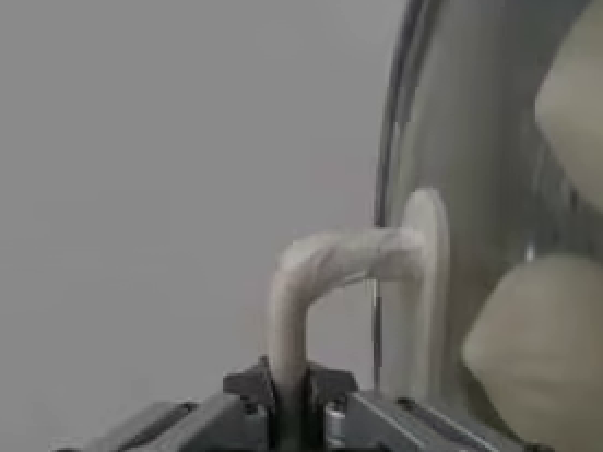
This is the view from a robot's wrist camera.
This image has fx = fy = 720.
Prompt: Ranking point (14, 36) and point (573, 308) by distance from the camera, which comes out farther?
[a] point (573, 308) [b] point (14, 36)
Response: b

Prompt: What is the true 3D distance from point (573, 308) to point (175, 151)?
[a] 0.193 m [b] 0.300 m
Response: b

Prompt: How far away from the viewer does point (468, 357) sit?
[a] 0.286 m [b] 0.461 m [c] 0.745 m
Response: a

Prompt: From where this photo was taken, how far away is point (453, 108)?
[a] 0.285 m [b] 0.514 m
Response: a

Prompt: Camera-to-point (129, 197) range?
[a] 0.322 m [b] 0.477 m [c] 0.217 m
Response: b

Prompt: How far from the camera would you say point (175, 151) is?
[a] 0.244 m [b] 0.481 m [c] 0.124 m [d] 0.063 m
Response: b

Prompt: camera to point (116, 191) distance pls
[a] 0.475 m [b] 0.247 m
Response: a

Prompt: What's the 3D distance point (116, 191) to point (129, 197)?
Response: 0.010 m.

